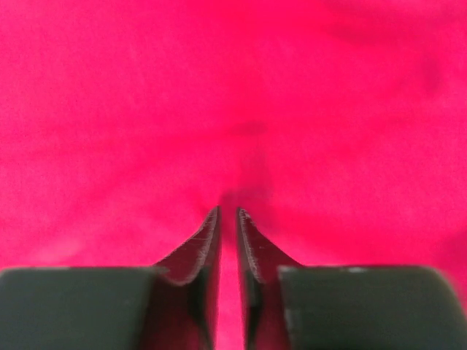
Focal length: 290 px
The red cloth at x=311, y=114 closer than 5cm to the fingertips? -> no
